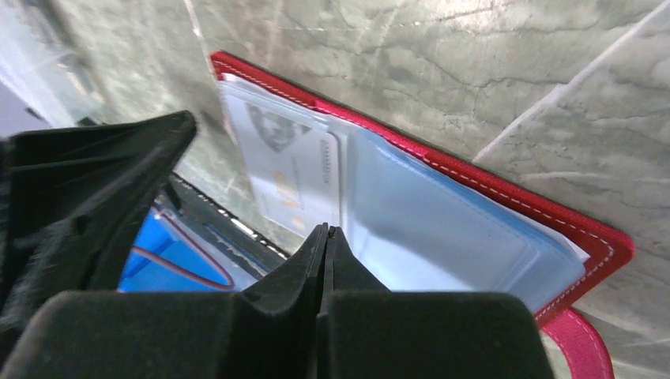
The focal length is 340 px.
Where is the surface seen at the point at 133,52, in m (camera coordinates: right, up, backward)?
(-0.123, 0.081, -0.202)

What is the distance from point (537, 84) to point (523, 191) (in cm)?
3.2

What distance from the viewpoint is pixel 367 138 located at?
0.12 meters

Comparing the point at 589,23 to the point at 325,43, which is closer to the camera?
the point at 589,23

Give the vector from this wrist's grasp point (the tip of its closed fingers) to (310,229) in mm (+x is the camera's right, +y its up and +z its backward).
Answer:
(-11, -4, -39)

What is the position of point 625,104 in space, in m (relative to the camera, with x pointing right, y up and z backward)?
(0.057, 0.017, -0.068)

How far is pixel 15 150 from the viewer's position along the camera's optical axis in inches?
6.07

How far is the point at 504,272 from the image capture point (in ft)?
0.38

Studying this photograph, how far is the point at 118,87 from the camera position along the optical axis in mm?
264

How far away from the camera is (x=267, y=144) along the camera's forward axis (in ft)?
0.50

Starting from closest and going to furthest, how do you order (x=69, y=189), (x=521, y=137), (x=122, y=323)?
(x=122, y=323), (x=521, y=137), (x=69, y=189)

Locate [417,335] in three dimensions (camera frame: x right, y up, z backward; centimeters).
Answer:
(0.7, -1.3, -3.0)

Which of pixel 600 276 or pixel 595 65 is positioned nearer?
pixel 595 65

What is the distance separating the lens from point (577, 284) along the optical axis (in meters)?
0.10

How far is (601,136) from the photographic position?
7.4cm

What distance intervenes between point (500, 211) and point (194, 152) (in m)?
0.22

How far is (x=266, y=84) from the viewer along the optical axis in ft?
0.43

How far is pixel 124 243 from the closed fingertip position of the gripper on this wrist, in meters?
0.10

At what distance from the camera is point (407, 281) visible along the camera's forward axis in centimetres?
15.8

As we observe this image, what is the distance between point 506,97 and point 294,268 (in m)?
0.07

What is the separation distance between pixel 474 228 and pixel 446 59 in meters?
0.06

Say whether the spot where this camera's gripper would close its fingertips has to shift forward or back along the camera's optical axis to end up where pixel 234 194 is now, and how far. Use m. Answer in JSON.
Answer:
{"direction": "forward", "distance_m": 0.110}

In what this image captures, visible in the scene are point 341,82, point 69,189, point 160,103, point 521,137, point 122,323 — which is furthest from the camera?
point 160,103

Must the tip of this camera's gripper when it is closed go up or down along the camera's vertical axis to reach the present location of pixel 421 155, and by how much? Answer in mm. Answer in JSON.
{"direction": "up", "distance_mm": 29}

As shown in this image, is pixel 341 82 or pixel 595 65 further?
pixel 341 82

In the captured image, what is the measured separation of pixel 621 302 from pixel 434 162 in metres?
0.07

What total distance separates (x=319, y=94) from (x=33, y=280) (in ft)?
0.39
